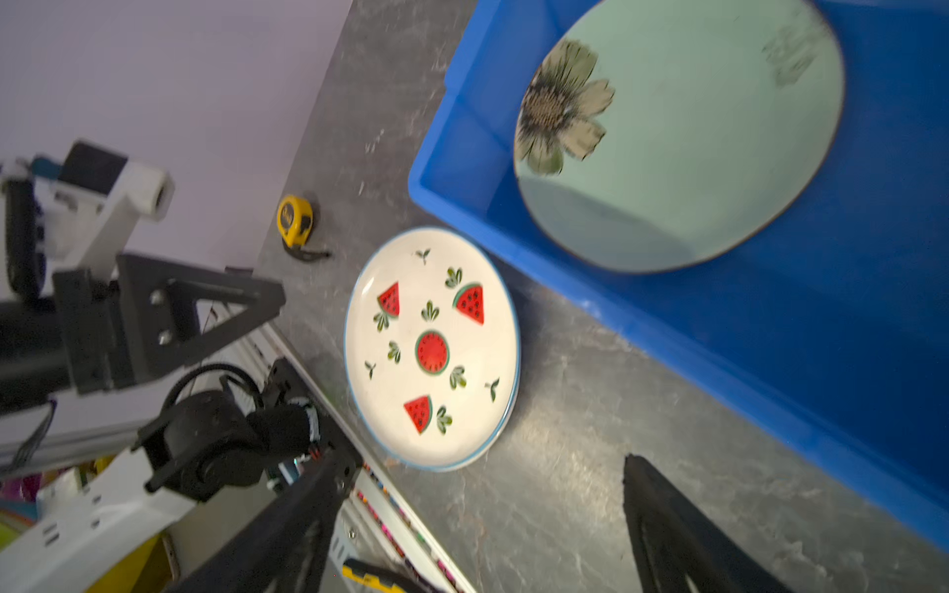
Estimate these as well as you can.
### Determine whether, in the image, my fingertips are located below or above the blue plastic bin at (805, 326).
Below.

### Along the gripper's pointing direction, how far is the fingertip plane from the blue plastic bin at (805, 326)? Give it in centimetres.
10.6 centimetres.

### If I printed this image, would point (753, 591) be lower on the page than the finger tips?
Yes.

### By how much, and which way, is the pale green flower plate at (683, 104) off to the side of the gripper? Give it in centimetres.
14.6 centimetres right.

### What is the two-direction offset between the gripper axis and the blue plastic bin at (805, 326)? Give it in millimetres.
199 millimetres right, 24 millimetres down.

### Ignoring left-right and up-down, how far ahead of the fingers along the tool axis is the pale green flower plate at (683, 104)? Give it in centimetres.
19.9 centimetres.

